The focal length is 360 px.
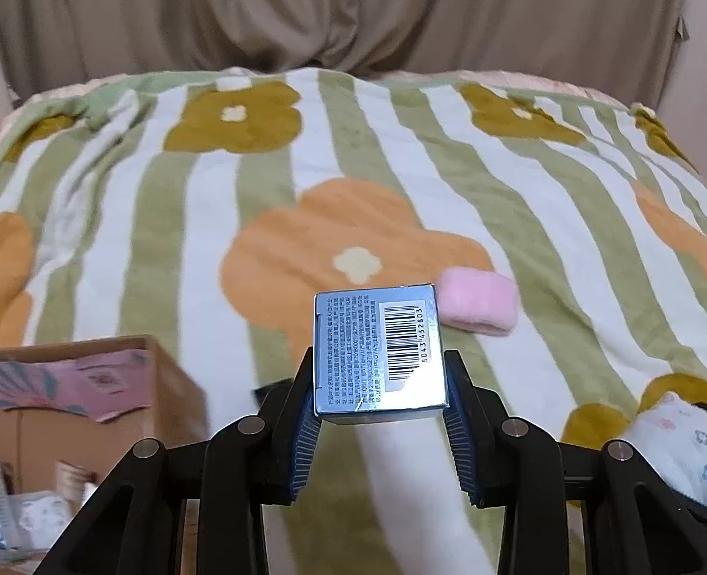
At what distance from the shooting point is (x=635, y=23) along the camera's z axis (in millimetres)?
650

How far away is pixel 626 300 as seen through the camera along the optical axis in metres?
0.345

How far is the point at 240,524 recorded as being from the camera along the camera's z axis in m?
0.054

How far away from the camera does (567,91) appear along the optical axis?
75.1 cm

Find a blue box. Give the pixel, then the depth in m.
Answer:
(380, 358), 0.098 m

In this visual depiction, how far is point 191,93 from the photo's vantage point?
0.617 metres

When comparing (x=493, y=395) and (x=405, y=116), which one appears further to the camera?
(x=405, y=116)

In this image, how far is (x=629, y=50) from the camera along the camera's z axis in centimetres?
72.9

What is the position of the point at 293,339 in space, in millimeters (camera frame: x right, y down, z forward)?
(-51, 45, 306)

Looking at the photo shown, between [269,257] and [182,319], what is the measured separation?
109 millimetres

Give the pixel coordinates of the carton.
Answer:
(31, 437)

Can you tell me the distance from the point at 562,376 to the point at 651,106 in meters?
1.196

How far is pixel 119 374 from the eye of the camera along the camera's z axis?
8.06 inches

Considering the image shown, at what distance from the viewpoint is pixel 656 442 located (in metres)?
0.105

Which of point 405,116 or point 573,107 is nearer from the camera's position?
point 405,116

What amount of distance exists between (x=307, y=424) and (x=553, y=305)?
0.332 metres

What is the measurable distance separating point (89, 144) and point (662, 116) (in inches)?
60.49

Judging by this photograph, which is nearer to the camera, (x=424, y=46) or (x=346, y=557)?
(x=346, y=557)

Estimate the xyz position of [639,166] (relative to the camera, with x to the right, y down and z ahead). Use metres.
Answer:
(0.551, -0.228, 0.507)
